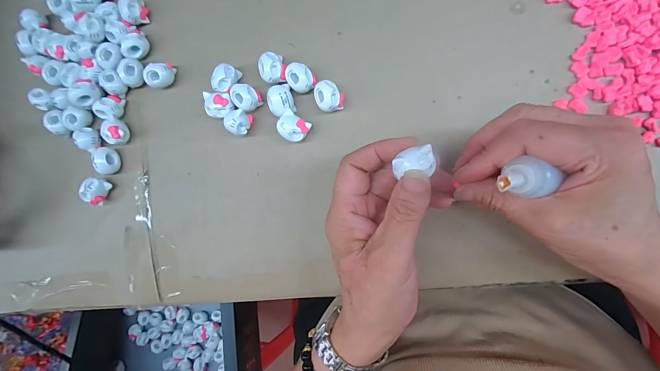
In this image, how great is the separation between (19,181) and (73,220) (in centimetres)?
8.0

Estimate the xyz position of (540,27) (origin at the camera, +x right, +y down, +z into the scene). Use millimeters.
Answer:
(163, -123, 237)

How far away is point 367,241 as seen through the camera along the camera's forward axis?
189 mm

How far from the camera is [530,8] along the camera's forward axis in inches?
9.39

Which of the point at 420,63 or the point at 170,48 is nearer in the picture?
the point at 420,63

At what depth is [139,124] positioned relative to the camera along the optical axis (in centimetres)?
30.3

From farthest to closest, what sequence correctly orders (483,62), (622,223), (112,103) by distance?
(112,103)
(483,62)
(622,223)

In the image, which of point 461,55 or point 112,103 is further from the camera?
point 112,103

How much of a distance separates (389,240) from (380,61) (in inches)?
6.44

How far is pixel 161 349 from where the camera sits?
1.807 ft

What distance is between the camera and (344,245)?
19.0 cm

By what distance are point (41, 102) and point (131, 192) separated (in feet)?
0.438

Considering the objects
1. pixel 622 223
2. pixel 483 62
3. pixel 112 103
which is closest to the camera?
pixel 622 223

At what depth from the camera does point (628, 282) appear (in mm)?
170

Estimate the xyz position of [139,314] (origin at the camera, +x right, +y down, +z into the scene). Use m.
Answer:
(-0.349, 0.236, 0.558)

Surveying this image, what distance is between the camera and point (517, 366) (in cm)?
19.8

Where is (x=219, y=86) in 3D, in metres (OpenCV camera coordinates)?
(-0.096, -0.086, 0.264)

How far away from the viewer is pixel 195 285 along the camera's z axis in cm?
28.4

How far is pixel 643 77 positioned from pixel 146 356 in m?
0.770

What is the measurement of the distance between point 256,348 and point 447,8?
0.549 meters

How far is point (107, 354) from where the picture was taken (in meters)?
0.534

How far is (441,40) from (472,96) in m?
0.054

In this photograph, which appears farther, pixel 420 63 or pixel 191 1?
pixel 191 1
